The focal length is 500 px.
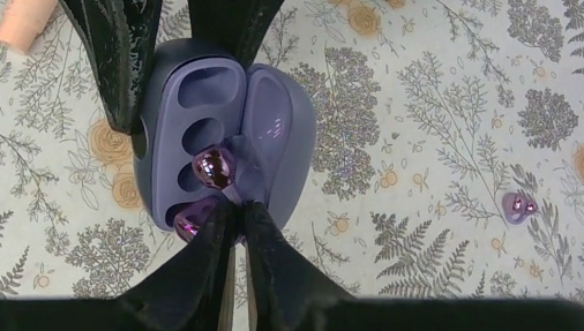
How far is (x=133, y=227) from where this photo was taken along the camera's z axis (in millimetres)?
370

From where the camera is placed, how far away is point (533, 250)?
456 millimetres

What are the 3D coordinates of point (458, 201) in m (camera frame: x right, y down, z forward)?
(0.141, 0.030, 0.445)

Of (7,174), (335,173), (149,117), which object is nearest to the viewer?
(149,117)

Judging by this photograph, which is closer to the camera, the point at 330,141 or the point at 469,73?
the point at 330,141

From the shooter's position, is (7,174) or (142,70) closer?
(142,70)

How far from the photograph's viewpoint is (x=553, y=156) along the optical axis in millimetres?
477

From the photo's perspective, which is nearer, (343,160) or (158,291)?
(158,291)

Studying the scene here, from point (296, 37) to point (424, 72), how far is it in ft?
0.393

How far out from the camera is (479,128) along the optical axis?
0.461 meters

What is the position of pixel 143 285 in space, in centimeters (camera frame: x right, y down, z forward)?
(-2.6, 2.1, 8.5)

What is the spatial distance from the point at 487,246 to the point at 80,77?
366mm

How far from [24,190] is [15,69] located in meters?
0.095

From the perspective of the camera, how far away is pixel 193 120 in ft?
0.457

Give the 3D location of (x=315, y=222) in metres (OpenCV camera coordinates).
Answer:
(0.018, 0.045, 0.408)

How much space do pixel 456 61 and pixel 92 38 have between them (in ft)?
1.275

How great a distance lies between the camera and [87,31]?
14.2 centimetres

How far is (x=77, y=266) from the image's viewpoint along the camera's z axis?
0.355m

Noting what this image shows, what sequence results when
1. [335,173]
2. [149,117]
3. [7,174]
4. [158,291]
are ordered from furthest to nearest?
1. [335,173]
2. [7,174]
3. [149,117]
4. [158,291]

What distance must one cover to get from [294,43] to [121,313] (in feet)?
1.351

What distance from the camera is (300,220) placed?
0.405 m

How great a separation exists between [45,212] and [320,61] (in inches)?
9.95

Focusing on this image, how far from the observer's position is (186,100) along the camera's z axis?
13.6cm
